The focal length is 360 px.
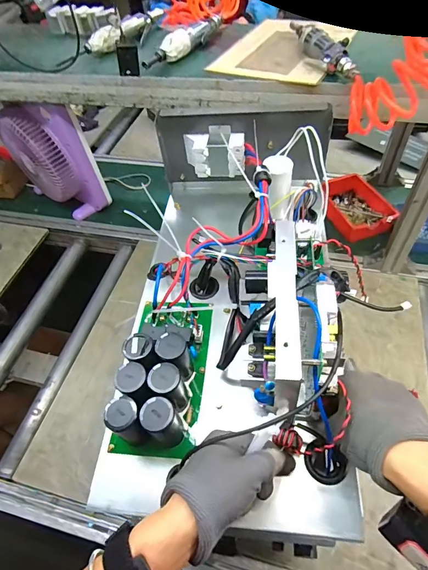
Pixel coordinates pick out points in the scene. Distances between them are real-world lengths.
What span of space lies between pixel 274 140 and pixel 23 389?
107.0cm

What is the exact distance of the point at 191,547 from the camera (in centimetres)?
26.1

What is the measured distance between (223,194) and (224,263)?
0.815 ft

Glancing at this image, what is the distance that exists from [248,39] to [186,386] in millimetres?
708

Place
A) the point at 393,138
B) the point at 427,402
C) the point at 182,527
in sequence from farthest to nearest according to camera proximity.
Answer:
1. the point at 393,138
2. the point at 427,402
3. the point at 182,527

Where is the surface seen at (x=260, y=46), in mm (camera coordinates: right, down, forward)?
(94, -482, 717)

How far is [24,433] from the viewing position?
2.247ft

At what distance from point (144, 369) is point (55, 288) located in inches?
25.35

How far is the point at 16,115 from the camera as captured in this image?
844 mm

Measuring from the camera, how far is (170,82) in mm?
659

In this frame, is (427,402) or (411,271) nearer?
(427,402)

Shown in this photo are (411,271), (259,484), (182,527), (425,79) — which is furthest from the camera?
(411,271)

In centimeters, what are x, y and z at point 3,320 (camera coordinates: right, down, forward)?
(-74.3, 12.7, 125.1)

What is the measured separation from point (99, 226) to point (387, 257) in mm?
774

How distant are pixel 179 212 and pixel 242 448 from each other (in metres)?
0.486

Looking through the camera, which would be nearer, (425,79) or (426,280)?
(425,79)

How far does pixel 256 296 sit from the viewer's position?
0.403 metres

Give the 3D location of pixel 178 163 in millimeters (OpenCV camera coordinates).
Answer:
(-62, -212, 620)

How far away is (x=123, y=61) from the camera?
58.9 cm

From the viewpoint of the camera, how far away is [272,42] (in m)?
0.725

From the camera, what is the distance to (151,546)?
0.252m

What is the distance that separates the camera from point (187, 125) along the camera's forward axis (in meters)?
0.577

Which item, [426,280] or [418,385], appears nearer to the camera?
[418,385]
